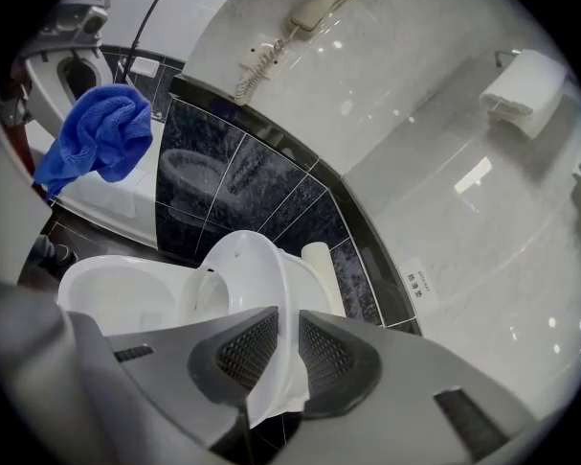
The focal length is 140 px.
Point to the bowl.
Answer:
(117, 289)

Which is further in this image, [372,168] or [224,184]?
[224,184]

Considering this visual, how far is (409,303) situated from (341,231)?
0.837 ft

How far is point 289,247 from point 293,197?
210 mm

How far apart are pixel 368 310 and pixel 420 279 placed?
0.127m

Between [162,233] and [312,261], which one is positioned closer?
[312,261]

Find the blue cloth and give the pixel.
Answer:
(98, 135)

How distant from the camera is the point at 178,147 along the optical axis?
1.100ft

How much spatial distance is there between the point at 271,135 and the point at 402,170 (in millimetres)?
364

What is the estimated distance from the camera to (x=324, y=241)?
45.6cm

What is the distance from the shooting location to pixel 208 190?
47.0cm

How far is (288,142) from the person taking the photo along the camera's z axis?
38.4 centimetres

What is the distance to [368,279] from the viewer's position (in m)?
0.297

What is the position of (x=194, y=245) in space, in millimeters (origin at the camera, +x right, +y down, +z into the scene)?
(-525, 71, 705)

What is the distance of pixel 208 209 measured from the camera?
1.757 feet

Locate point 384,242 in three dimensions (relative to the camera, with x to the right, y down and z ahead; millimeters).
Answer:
(215, 21, 298)

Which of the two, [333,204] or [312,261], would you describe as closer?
[312,261]

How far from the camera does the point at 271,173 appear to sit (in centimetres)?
45.6

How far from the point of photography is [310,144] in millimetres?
394
